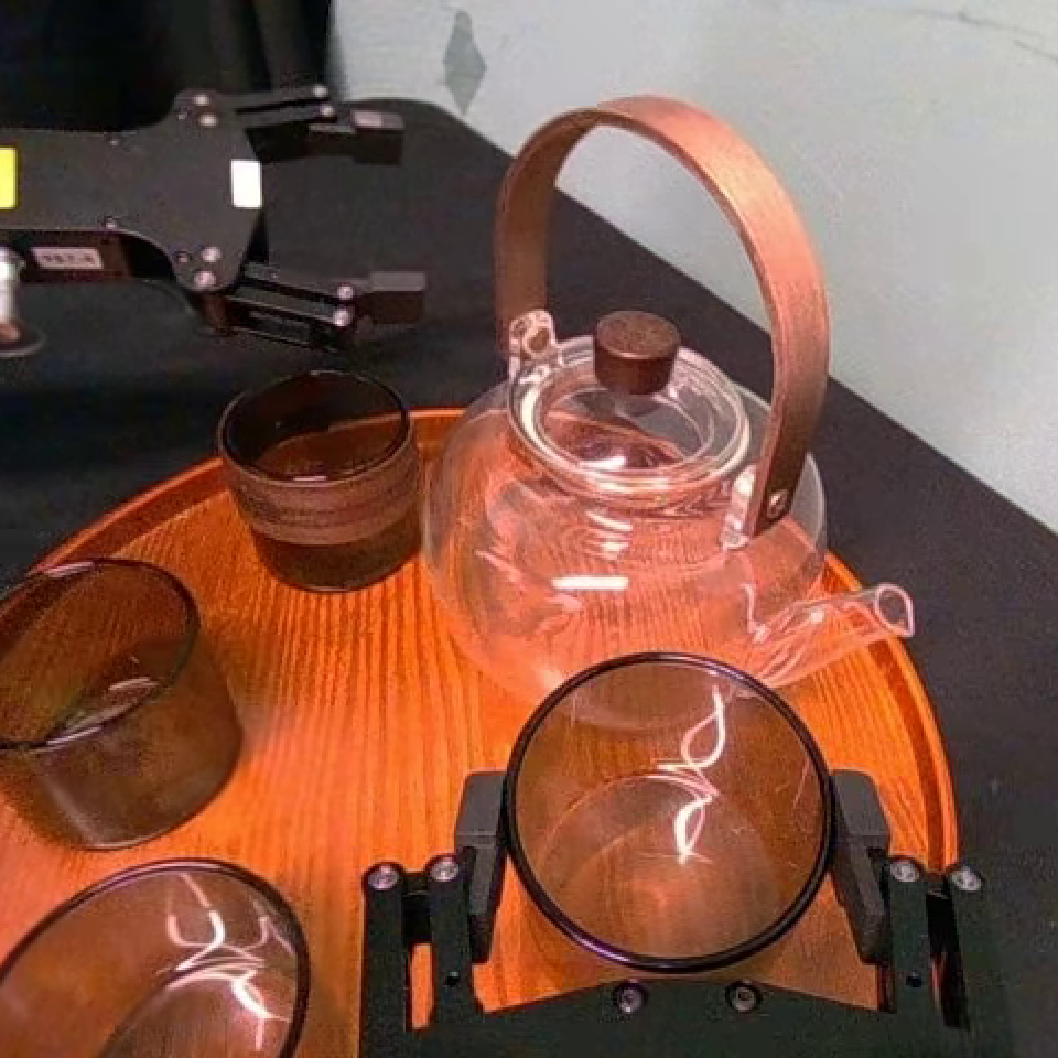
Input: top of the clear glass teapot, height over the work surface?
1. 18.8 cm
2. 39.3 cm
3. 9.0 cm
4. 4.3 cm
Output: 1
